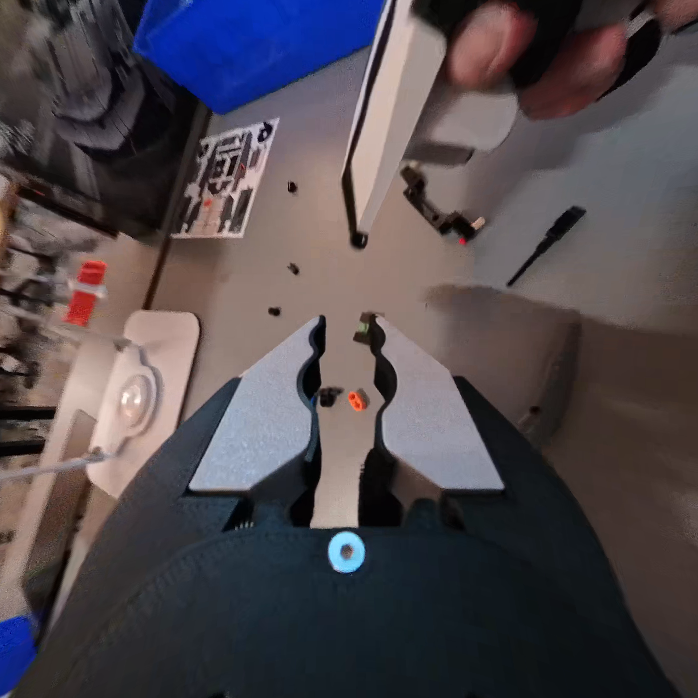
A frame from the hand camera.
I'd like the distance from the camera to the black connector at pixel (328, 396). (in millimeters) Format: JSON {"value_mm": 228}
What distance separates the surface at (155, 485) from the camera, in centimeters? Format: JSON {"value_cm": 6.3}
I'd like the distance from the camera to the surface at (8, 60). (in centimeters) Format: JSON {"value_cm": 29.1}
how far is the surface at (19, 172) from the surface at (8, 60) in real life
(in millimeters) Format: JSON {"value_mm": 101}
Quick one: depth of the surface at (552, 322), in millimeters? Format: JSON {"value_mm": 172}
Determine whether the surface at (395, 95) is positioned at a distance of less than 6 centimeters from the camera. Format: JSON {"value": false}
